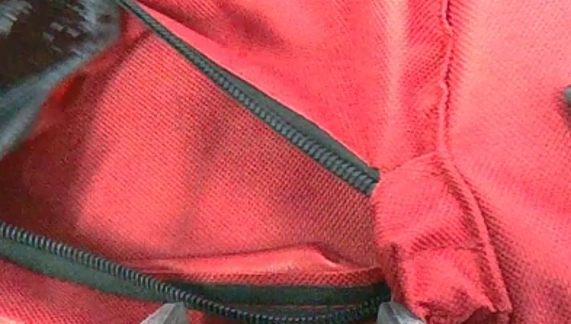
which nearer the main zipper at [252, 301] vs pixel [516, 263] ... pixel [516, 263]
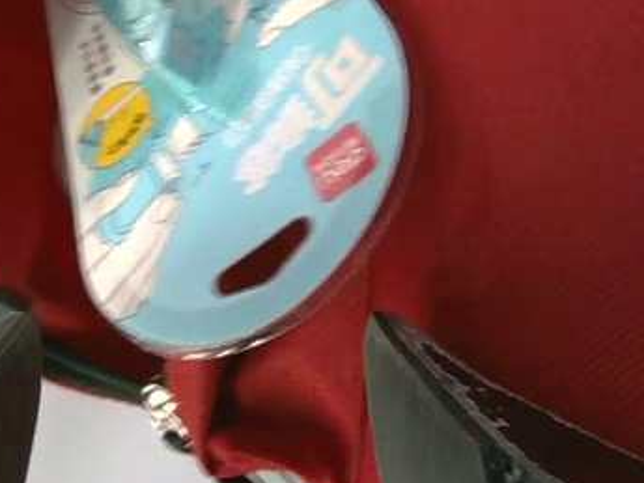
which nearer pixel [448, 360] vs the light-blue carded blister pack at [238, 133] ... pixel [448, 360]
